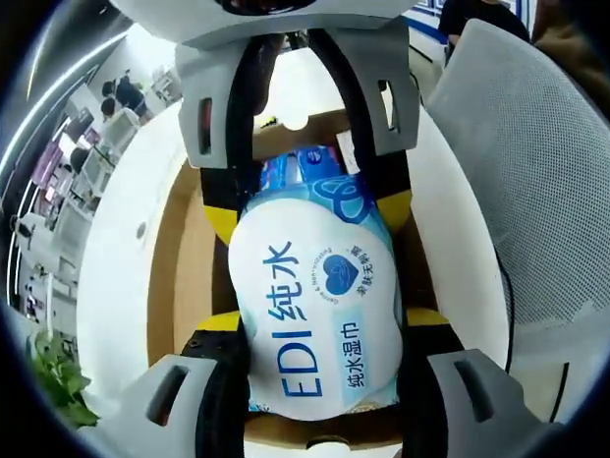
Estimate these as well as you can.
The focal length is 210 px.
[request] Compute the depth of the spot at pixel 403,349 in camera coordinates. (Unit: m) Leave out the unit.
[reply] 0.074
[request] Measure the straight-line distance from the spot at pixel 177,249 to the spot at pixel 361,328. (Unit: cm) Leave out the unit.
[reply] 27.4
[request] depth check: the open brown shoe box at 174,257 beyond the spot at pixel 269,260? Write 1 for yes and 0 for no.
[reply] 1
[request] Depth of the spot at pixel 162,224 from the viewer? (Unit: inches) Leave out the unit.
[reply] 9.9
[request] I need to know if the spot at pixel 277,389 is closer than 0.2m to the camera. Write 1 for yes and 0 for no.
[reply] 1
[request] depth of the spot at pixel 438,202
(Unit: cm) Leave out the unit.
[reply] 21.4
